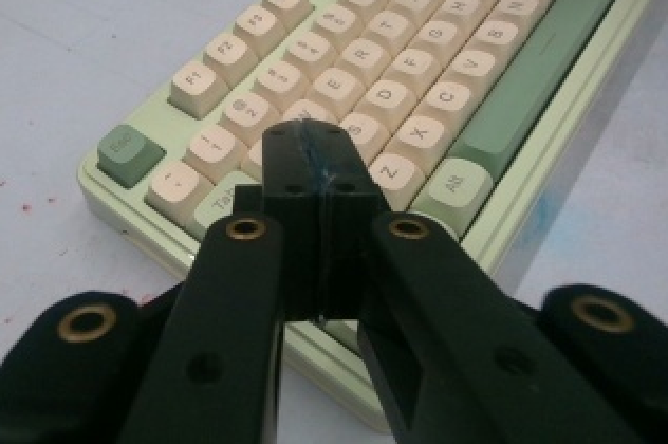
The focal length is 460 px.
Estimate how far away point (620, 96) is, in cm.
18.2
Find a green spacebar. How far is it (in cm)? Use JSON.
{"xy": [489, 140], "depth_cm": 14.8}
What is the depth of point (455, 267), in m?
0.07
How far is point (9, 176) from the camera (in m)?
0.22
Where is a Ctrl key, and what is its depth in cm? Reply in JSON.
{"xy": [130, 153], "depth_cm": 16.1}
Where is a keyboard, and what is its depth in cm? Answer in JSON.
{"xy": [436, 43], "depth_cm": 17.4}
